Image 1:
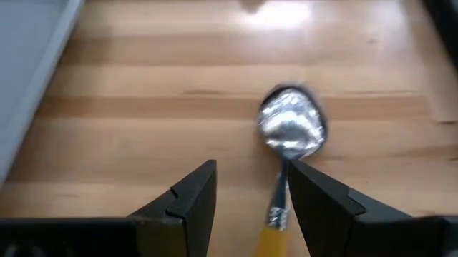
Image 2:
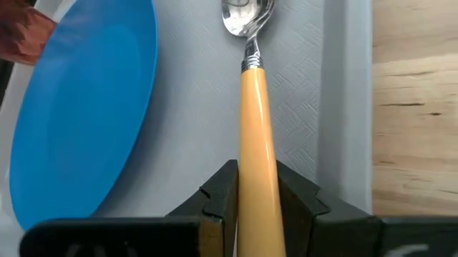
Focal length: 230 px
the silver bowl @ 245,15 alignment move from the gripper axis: left by 0.3 cm; up by 7.1 cm
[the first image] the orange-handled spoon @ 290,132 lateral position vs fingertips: right by 2.3 cm
